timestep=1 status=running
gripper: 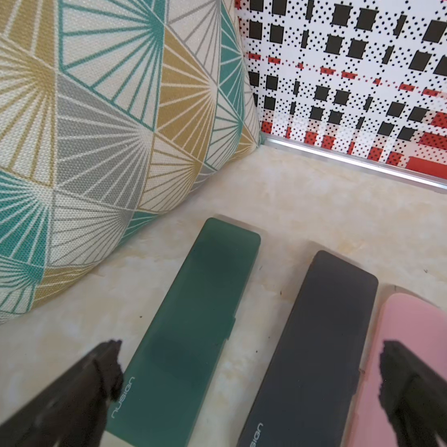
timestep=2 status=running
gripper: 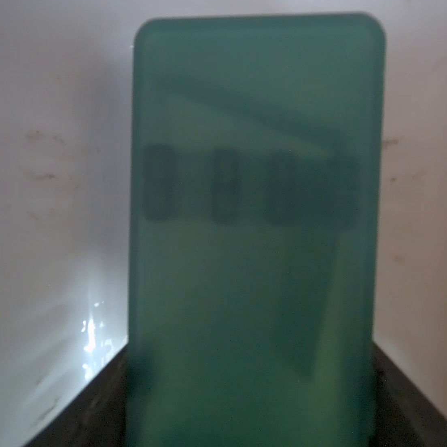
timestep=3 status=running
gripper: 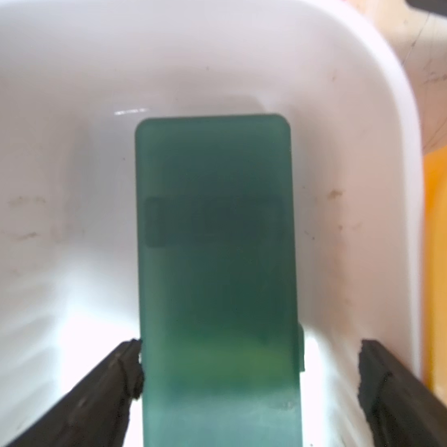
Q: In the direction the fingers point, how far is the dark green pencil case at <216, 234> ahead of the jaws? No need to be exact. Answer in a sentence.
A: That'd be 3 centimetres.
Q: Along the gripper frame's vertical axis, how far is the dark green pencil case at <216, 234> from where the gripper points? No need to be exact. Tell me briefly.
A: Should be 3 centimetres up.
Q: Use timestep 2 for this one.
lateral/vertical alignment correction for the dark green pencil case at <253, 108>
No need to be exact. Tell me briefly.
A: Roughly 0 centimetres to the right and 8 centimetres up.
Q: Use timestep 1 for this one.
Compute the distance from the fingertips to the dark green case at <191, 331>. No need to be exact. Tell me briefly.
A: 17 centimetres from the fingertips.
